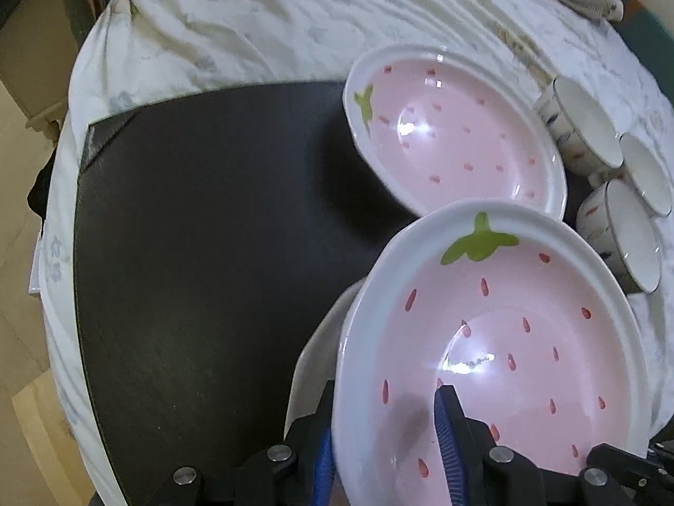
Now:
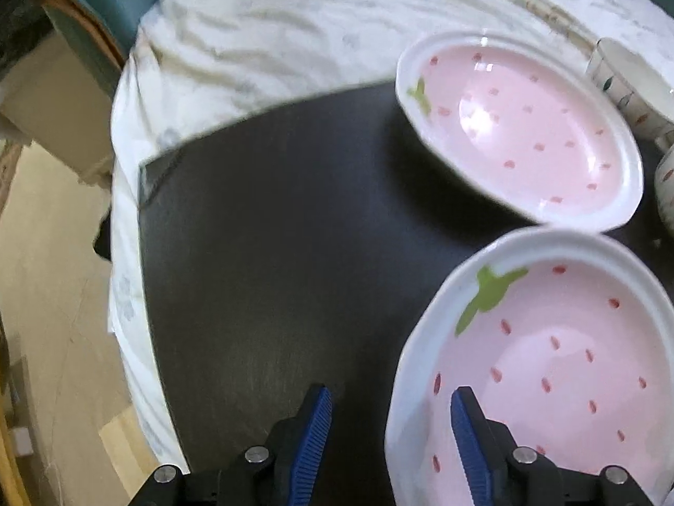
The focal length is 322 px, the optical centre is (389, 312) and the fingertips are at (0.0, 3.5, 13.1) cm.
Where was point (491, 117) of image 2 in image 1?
[428, 132]
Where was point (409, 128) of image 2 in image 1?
[347, 131]
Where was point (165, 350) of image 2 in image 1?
[88, 319]
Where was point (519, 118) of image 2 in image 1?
[456, 137]
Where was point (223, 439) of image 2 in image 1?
[138, 414]
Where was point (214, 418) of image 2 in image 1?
[132, 394]
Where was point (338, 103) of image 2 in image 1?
[287, 95]
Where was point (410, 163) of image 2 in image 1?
[341, 165]
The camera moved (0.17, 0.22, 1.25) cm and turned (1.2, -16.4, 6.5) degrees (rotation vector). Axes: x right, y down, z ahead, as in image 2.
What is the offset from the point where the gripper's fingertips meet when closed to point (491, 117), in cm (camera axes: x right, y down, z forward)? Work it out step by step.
Same point in image 1: (428, 132)
Lens distortion: too large to triangulate
Estimated depth ≈ 19.0 cm
Right of the camera ≈ 7.2 cm
Down from the camera ≈ -13.8 cm
Offset = (right, down, depth) - fingertips = (7.2, -13.8, 19.0) - (0.0, 3.5, 13.1) = (7.2, -17.3, 5.9) cm
Between the fingers? no
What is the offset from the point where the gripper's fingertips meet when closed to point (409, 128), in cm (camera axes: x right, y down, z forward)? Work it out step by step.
Same point in image 1: (347, 131)
Lens distortion: too large to triangulate
Estimated depth ≈ 19.6 cm
Right of the camera ≈ 1.4 cm
Down from the camera ≈ -12.7 cm
Offset = (right, down, depth) - fingertips = (1.4, -12.7, 19.6) - (0.0, 3.5, 13.1) = (1.4, -16.2, 6.5) cm
Between the fingers? no
